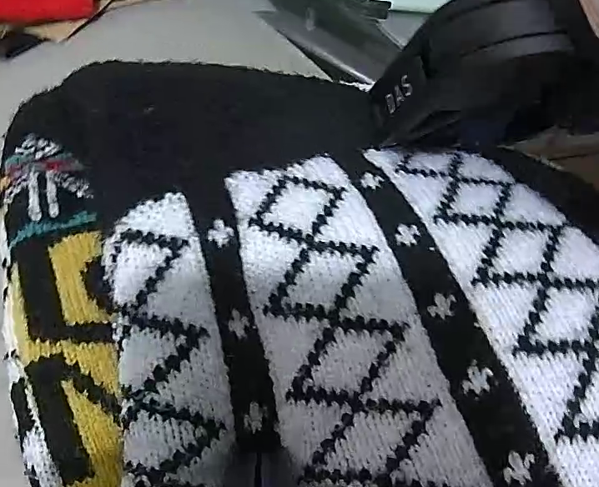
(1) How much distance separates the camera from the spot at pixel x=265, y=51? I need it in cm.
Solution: 37.7 cm
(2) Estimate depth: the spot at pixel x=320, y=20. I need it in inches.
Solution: 23.3 in
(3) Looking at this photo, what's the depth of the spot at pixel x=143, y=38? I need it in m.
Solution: 0.351 m
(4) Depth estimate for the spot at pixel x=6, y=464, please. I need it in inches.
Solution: 6.5 in
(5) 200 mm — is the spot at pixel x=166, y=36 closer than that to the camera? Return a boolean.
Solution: False
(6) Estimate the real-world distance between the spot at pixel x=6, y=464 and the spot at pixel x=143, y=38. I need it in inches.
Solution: 10.5 in
